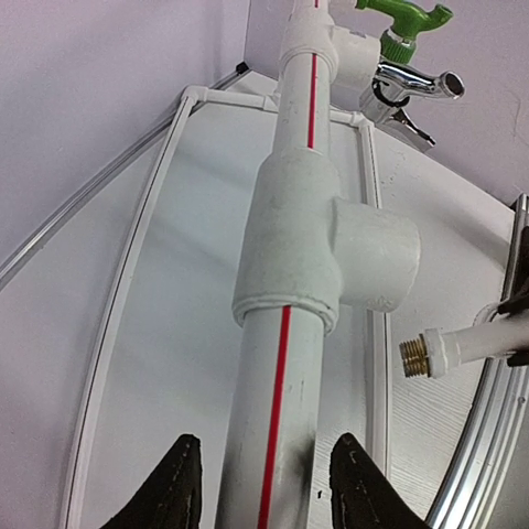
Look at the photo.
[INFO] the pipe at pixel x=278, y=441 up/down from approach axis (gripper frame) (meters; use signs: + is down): -0.007
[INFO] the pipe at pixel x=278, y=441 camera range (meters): 0.088
